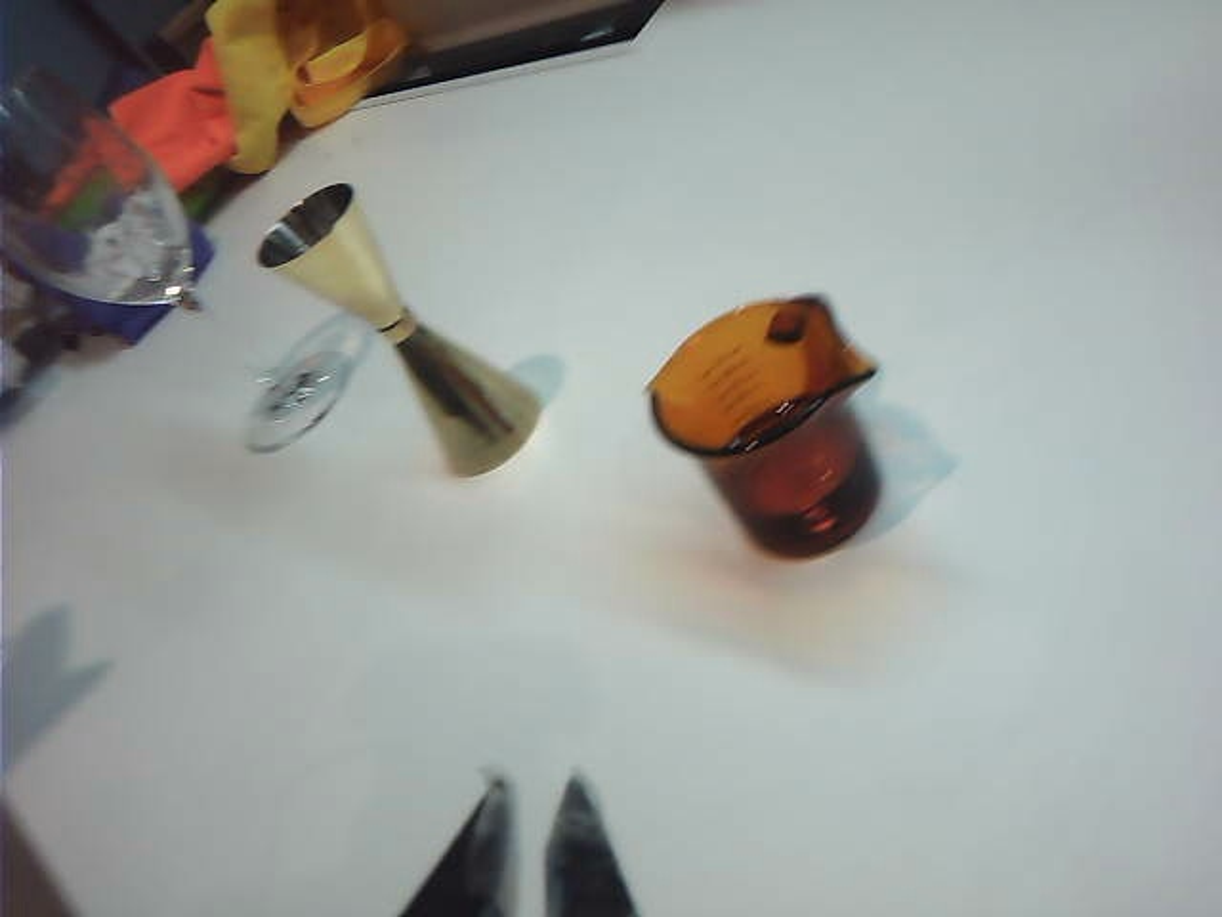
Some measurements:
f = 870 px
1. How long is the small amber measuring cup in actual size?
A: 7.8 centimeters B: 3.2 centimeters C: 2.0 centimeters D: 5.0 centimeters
A
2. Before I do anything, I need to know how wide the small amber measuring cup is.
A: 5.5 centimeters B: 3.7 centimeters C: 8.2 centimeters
A
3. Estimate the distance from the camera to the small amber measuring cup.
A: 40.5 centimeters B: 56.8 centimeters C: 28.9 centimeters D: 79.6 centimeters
C
